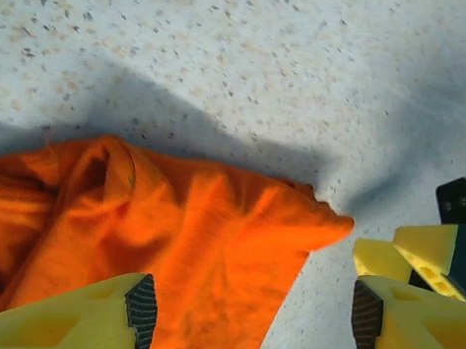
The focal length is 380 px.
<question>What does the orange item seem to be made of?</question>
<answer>It seems to be made of soft fabric.</answer>
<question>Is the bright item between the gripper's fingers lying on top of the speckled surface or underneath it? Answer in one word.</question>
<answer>Top</answer>
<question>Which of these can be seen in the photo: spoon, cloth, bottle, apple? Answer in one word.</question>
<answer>Cloth</answer>
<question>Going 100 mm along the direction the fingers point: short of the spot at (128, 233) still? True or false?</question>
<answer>False.</answer>
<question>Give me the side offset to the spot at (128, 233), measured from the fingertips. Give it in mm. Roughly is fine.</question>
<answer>53 mm to the left.</answer>
